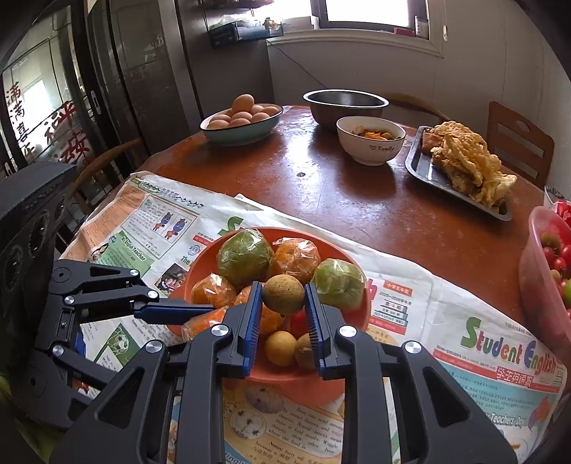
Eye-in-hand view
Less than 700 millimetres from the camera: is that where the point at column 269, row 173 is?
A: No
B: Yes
B: Yes
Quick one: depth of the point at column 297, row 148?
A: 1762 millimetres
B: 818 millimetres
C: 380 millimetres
C: 380 millimetres
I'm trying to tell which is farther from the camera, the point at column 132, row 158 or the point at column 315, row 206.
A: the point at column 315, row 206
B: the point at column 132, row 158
B: the point at column 132, row 158
